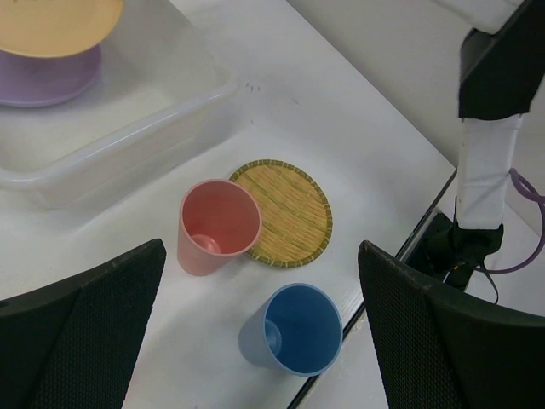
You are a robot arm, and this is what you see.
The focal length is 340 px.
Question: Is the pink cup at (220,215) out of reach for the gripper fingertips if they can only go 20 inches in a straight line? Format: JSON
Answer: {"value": false}

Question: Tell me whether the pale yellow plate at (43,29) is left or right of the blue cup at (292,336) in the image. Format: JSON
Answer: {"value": "left"}

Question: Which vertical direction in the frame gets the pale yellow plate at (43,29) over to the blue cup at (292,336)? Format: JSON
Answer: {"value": "down"}

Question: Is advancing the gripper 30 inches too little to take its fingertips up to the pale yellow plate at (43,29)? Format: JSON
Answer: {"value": false}

